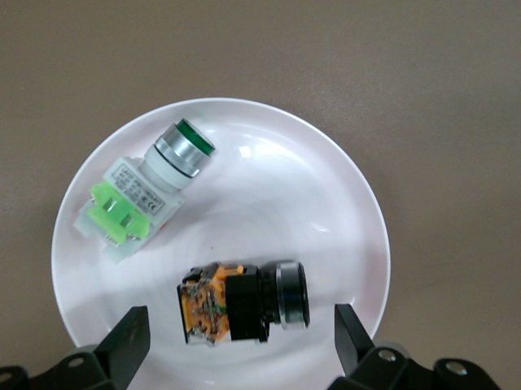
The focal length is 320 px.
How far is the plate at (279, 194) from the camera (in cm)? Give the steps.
Physical size ≈ 18.3 cm
Edges: (52, 244), (387, 243)
Size in pixels = √((387 - 52)² + (244 - 243)²) = 335 px
Distance from the camera = focal length × physical size / size in pixels = 320 × 18.3 / 335 = 17.5 cm
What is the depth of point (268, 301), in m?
0.169
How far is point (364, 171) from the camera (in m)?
0.185
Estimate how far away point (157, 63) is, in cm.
17.9
